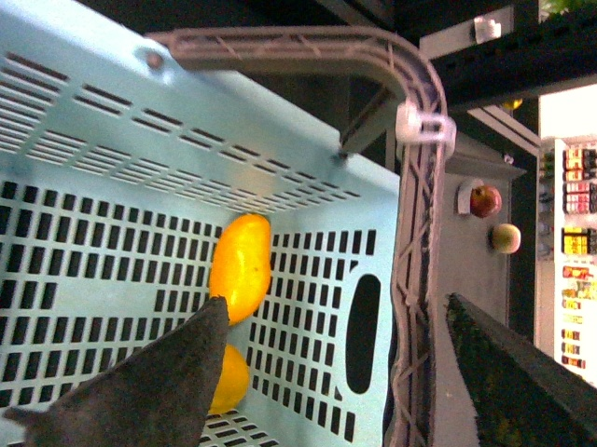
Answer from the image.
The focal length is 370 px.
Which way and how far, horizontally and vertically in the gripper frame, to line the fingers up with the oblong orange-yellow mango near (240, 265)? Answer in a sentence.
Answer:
To center the oblong orange-yellow mango near (240, 265) on the tool axis, the gripper moves 66mm to the left and 149mm down.
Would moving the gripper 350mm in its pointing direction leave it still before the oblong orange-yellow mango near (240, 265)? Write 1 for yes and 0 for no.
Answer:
0
